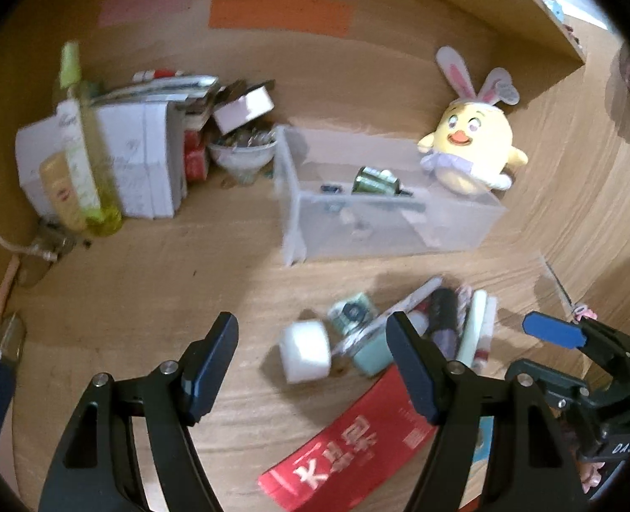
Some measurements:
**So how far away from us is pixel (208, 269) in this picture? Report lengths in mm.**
219

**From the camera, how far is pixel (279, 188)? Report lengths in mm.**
279

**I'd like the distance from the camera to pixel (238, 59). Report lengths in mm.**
279

